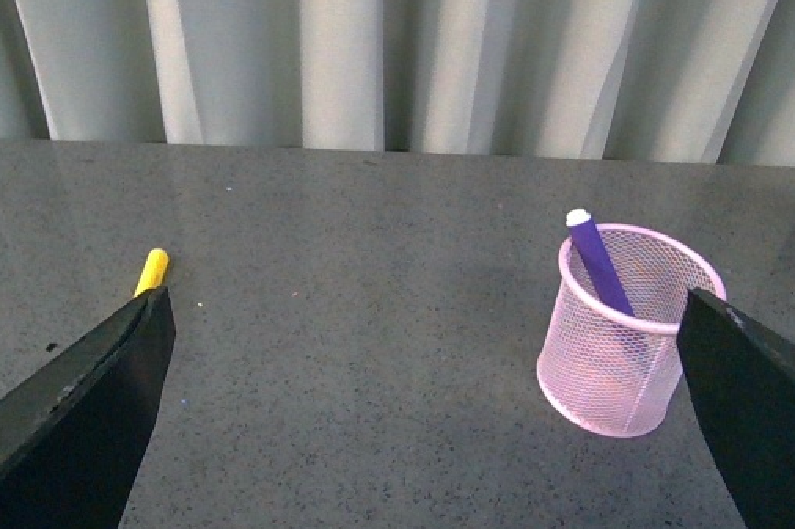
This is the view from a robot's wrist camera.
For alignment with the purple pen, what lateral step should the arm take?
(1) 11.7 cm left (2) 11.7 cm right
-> 2
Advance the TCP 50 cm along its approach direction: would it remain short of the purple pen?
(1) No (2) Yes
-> 1
